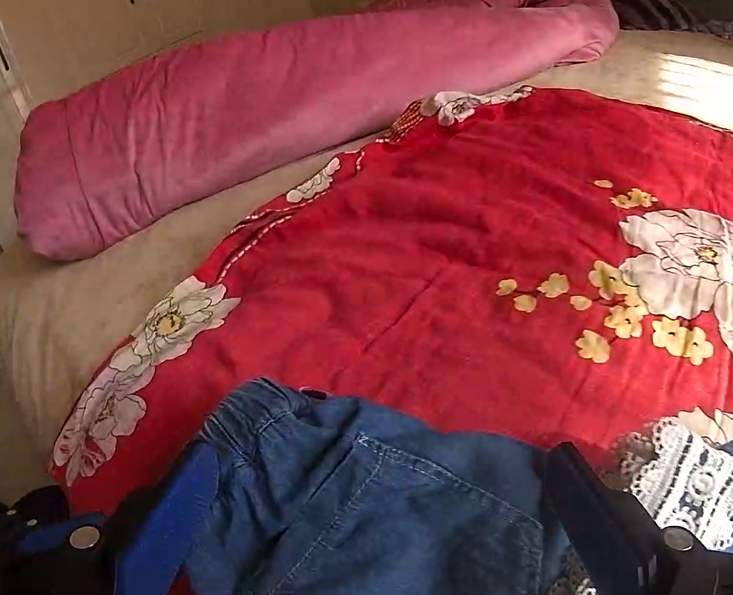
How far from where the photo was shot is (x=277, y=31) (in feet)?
1.862

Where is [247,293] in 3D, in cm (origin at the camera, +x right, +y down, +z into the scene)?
(-10.6, -0.4, 37.9)

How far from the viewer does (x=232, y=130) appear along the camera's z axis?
0.550 metres

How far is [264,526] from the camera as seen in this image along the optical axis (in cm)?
17.1

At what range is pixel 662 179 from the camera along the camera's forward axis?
1.152ft

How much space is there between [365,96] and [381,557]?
581mm

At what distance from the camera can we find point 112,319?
1.354 feet

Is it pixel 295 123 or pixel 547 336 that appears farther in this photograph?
pixel 295 123

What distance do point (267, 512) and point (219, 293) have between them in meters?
0.262

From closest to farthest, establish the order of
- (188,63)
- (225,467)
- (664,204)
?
1. (225,467)
2. (664,204)
3. (188,63)

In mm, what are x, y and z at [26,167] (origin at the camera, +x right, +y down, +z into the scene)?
(-490, -198, 470)

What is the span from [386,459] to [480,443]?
4.6 centimetres

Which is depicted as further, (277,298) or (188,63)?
(188,63)

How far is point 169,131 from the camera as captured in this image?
0.526m

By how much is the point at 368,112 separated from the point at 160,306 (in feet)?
1.296

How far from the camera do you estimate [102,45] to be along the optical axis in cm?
164.8

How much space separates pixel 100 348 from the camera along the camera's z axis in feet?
1.234

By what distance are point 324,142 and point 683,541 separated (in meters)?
0.617

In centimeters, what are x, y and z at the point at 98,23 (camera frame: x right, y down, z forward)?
(-135.6, -140.8, 157.4)

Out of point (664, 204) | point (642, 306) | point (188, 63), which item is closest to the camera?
point (642, 306)

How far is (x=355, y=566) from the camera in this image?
16.0 centimetres

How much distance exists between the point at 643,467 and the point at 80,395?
0.404 m

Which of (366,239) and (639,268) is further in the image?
(366,239)
